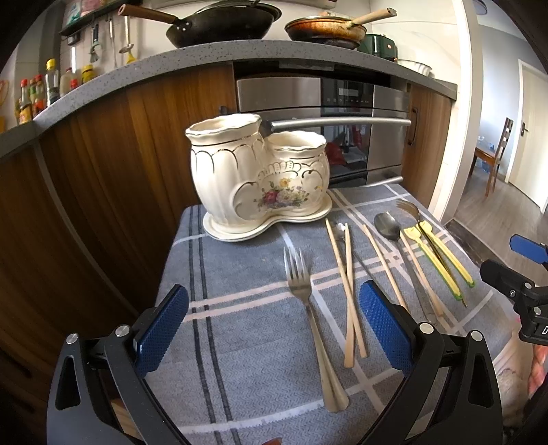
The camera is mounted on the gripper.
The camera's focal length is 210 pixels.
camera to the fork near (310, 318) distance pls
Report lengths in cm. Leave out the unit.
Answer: 18.7
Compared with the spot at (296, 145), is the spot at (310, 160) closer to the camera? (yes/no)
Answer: Yes.
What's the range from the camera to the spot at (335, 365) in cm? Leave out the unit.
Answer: 14.7
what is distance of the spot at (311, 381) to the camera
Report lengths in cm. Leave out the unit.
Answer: 13.7
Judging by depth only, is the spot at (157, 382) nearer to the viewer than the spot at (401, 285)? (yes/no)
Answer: Yes.
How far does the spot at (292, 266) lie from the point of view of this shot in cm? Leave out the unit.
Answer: 24.2
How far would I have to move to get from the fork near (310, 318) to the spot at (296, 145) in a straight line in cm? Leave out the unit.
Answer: 21.6
